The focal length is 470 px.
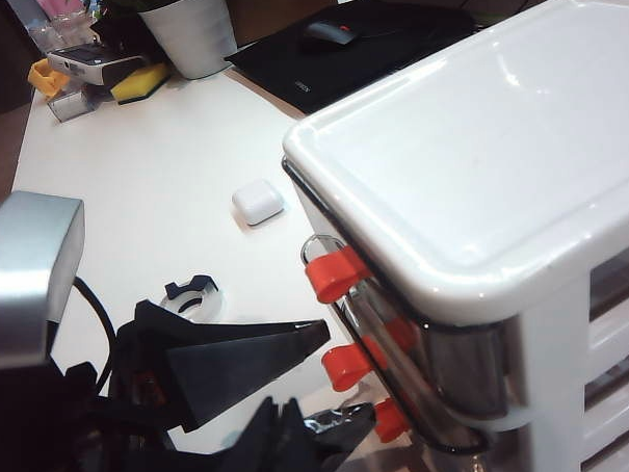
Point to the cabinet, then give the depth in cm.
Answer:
[487,173], 13.5 cm

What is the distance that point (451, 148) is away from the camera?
15.1 cm

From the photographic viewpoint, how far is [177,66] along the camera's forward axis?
91.3cm

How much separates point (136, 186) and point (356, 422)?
511 mm

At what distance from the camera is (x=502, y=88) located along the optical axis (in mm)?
170

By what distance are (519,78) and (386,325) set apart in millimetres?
102

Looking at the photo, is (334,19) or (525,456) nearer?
(525,456)

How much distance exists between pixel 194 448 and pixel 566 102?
0.264 m

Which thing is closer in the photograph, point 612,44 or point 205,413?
point 612,44

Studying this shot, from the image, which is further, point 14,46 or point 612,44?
point 14,46

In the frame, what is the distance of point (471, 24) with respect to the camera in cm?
63.7

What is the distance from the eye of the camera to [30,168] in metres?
0.791

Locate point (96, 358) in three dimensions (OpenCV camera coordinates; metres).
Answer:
(-0.170, 0.095, 0.375)

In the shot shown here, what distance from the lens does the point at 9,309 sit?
114mm

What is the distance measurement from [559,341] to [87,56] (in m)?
1.087

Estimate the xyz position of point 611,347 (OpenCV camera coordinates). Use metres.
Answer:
(0.085, 0.032, 0.135)

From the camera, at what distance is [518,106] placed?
0.157 m

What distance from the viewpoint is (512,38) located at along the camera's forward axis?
197 millimetres
